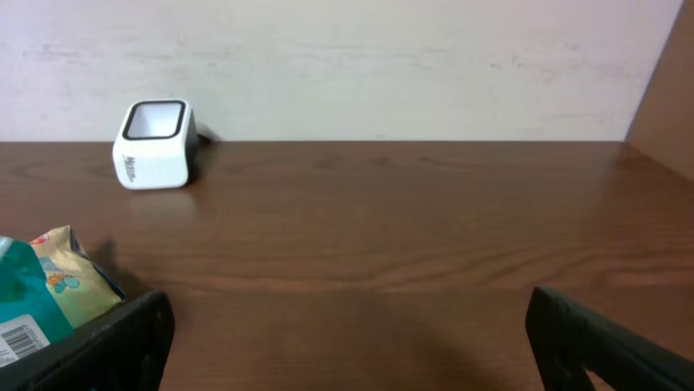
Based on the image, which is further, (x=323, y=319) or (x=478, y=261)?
(x=478, y=261)

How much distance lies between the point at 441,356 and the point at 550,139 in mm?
514

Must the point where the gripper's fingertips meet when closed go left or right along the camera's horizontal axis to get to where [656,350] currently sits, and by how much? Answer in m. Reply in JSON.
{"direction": "right", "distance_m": 0.057}

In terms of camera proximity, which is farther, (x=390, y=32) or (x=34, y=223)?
(x=390, y=32)

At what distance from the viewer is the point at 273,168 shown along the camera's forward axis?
1.695 feet

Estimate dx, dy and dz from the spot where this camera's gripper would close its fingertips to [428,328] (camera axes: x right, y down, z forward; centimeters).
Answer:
(6.9, 7.4, 18.8)

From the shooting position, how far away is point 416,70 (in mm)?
552

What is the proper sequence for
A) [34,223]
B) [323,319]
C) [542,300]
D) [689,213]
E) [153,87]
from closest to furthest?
[542,300]
[323,319]
[34,223]
[689,213]
[153,87]

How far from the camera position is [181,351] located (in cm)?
26.3

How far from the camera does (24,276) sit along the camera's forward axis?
176 millimetres

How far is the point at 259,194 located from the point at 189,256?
0.425ft

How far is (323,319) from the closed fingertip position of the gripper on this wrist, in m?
0.207

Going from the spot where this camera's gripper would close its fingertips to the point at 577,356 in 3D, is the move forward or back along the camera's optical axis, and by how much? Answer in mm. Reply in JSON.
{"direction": "back", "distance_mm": 17}

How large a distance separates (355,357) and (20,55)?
64.5 centimetres

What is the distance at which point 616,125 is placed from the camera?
614 mm

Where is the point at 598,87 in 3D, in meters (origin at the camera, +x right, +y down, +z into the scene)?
(0.421, -0.176, 0.577)

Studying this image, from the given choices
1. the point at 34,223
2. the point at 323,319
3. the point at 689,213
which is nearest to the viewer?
the point at 323,319

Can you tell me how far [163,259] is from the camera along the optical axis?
1.150 feet

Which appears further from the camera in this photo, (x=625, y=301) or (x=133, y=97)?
(x=133, y=97)

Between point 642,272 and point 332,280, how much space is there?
0.305m

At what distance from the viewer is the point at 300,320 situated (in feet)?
0.948

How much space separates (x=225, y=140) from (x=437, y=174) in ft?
1.170

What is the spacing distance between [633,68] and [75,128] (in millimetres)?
921

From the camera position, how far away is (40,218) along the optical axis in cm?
40.4

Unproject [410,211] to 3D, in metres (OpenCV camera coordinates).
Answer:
(0.081, 0.021, 0.428)

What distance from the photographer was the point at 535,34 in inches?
20.95

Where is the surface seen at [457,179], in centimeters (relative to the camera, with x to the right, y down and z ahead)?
(16.0, -2.0, 49.7)
